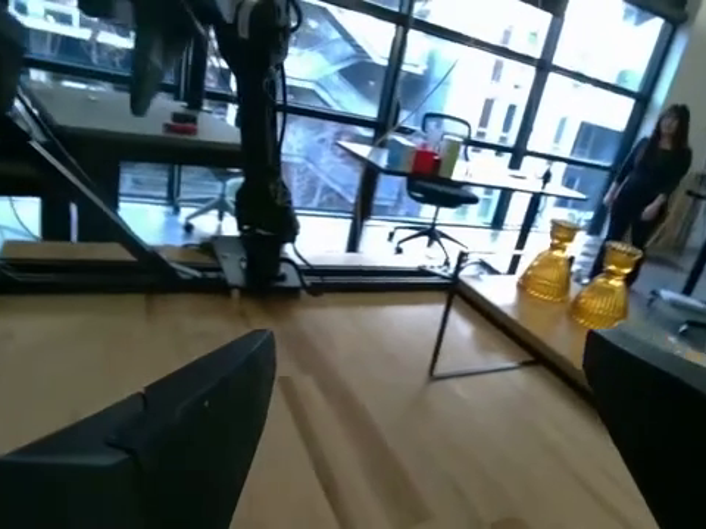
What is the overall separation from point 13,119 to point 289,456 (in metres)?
0.502

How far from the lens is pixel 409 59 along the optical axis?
4041 mm

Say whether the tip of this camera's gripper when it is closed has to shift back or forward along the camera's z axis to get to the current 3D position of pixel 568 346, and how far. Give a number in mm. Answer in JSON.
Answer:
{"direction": "forward", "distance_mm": 349}

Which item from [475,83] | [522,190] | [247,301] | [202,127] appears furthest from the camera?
[475,83]

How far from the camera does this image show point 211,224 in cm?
342.9

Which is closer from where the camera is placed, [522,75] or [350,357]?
[350,357]

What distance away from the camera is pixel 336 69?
3874mm

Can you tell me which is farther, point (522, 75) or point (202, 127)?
point (522, 75)

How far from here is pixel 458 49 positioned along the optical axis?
4134 millimetres

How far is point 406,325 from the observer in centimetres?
77.0

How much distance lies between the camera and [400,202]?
3945 millimetres

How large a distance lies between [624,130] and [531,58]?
4.537 feet

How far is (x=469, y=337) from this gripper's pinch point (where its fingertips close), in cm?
69.2

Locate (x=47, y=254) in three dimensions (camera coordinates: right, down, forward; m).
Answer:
(-0.461, -0.014, 0.757)

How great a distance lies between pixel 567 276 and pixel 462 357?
0.678ft

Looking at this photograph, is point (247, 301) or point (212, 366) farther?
point (247, 301)

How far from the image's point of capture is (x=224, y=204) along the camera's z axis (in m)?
3.542

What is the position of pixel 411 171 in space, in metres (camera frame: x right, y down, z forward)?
(0.327, -0.518, 2.626)

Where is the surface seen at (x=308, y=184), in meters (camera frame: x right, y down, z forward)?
(-0.361, -0.662, 3.979)

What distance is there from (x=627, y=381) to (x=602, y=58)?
17.699 ft

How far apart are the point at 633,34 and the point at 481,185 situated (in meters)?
3.060

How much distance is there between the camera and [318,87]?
3.883m

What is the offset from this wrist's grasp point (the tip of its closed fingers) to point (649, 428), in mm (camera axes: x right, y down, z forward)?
(32, 10, -28)

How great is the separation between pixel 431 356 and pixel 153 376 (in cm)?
36.7

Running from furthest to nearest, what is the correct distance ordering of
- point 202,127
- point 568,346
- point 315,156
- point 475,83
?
point 475,83
point 315,156
point 202,127
point 568,346

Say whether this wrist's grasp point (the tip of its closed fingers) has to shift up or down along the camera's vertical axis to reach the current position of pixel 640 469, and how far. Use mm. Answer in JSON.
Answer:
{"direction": "down", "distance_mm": 19}

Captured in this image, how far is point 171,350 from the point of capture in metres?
0.595
